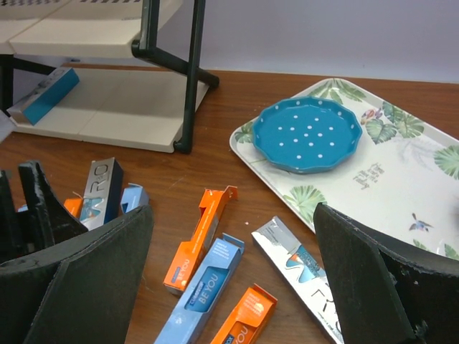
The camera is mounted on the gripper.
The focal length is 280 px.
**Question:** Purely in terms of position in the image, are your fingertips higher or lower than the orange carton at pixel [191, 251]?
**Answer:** Higher.

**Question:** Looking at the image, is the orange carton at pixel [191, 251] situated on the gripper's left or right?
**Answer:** Left.

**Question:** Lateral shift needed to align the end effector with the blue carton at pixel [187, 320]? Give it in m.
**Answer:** Left: 0.057 m.

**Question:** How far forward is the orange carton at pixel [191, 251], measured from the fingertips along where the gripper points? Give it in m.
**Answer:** 0.090 m.

